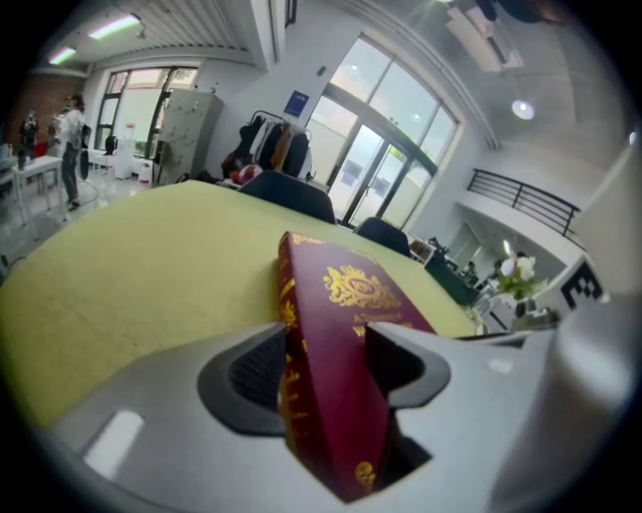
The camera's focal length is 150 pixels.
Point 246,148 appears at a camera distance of 6.1 ft.
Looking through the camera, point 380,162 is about 10.2 ft away.
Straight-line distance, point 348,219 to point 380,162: 5.2 ft.
